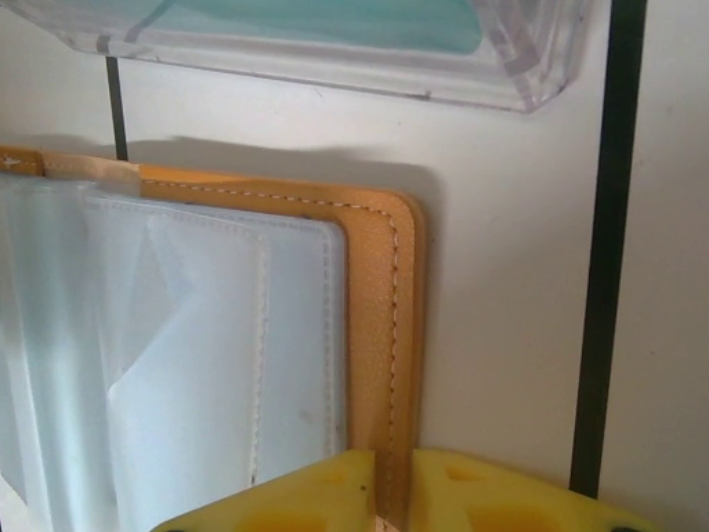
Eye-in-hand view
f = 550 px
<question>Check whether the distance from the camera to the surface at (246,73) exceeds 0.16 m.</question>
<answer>no</answer>
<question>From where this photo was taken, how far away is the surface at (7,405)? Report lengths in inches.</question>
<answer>6 in</answer>
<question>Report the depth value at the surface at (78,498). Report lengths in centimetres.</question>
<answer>13 cm</answer>
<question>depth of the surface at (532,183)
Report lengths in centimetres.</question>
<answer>7 cm</answer>
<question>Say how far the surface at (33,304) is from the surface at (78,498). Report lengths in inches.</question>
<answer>2 in</answer>
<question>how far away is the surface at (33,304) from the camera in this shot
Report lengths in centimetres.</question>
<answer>12 cm</answer>
